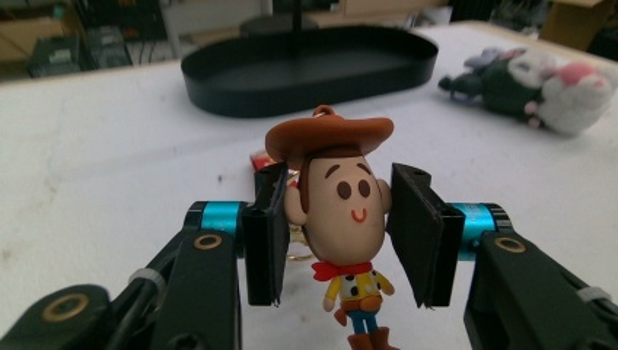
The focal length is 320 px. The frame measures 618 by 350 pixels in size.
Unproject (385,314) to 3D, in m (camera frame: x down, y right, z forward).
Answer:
(0.067, 0.037, 0.152)

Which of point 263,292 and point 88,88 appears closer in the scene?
point 263,292

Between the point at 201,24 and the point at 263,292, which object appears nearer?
the point at 263,292

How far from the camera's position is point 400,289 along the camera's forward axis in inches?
6.38

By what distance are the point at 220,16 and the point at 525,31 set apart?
2673 mm

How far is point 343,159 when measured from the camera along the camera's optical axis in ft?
0.29

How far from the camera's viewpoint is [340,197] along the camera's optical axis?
3.23 inches

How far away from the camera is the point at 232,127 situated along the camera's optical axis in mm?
281

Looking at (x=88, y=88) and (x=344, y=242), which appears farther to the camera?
(x=88, y=88)

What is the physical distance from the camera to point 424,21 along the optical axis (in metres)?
2.23

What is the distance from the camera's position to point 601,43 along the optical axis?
1.65 meters

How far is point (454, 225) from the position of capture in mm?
71

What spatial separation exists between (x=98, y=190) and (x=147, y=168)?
0.04m

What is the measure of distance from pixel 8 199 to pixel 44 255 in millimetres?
69

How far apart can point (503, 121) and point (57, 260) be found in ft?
1.17

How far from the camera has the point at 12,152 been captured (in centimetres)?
25.1

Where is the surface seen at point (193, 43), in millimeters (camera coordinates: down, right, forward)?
(-976, -861, 2334)

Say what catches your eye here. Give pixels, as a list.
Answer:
- small hard-plastic cowboy figure keyring [338, 219]
